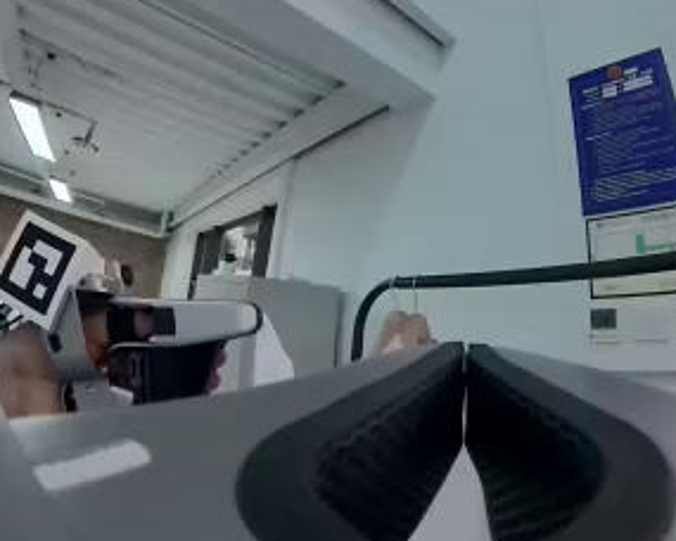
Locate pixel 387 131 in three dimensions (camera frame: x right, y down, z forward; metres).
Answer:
(0.208, -0.643, 1.607)

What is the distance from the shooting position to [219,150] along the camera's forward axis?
10.127 ft

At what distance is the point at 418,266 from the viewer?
1.33m

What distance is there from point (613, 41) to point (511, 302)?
863mm

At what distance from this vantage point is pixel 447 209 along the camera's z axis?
4.028 ft

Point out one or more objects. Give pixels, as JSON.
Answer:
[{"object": "rail", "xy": [674, 262]}]

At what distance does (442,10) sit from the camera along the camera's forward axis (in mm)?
1248

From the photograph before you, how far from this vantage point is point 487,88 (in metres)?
1.11

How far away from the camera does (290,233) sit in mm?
2319

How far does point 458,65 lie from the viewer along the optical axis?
125.2 centimetres

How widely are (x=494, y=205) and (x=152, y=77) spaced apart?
2143mm

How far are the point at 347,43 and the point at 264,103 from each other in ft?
3.83

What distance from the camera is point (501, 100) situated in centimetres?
104.6

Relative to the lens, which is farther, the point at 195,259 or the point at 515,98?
the point at 195,259

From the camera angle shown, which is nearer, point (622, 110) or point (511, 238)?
point (622, 110)

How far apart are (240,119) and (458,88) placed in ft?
5.66

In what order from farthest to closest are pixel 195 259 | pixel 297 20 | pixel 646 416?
pixel 195 259 > pixel 297 20 > pixel 646 416

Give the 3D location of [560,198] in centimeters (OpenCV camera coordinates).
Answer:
(59.9, -17.9, 83.7)
